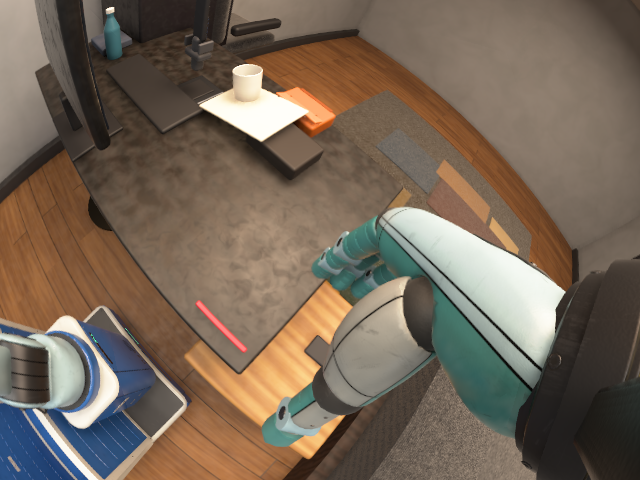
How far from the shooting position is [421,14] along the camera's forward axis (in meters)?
2.404

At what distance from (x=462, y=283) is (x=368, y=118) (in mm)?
2378

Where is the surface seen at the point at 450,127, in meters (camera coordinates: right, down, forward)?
(1.475, -1.271, 2.706)

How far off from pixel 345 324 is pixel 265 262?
51.9 centimetres

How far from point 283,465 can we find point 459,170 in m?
2.649

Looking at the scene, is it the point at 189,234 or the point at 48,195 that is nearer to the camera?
the point at 189,234

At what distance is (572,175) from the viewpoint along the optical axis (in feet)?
7.841

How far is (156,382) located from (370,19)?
4214mm

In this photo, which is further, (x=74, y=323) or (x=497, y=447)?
(x=497, y=447)

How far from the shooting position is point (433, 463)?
0.754 m

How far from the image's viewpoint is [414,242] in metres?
0.100

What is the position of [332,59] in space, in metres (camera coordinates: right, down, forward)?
(0.133, -1.921, 2.507)

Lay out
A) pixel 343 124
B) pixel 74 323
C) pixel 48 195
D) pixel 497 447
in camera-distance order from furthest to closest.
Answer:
1. pixel 343 124
2. pixel 48 195
3. pixel 497 447
4. pixel 74 323

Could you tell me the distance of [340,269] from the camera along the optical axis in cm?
21.8

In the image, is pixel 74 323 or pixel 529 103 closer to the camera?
pixel 74 323

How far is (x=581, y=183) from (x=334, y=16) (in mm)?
3674

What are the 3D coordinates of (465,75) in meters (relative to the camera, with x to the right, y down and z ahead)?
(1.776, -2.008, 2.630)

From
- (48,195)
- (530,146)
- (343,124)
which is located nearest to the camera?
(48,195)

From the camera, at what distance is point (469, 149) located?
8.701ft

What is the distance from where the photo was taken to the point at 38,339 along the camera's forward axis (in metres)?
0.329

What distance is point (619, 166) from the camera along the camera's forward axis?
181.8 cm

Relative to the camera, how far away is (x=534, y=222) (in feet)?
8.599

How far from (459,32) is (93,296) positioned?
4.053 metres
